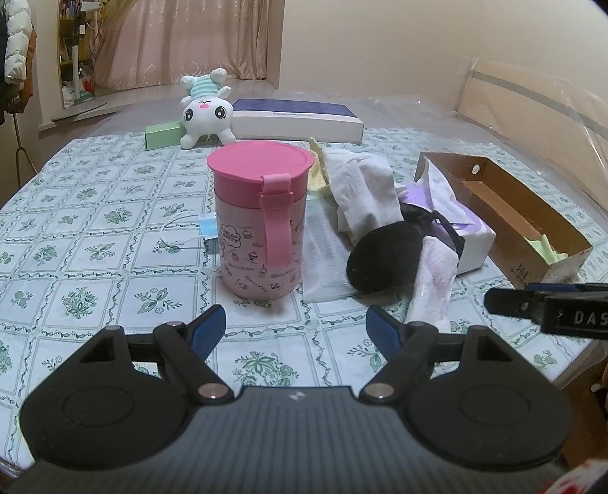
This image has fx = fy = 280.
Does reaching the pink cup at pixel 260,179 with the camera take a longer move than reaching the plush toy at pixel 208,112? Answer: no
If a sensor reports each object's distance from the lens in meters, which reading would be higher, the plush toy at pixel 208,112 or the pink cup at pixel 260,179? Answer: the plush toy
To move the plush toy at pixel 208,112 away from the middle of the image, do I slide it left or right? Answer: left
